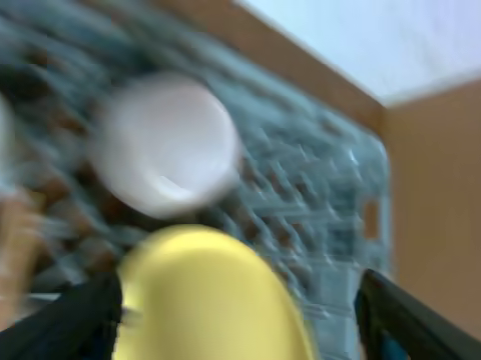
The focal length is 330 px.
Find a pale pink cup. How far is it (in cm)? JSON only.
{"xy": [169, 145], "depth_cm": 23.7}
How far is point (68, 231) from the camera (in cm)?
26.3
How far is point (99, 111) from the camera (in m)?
0.287
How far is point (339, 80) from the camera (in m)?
0.563
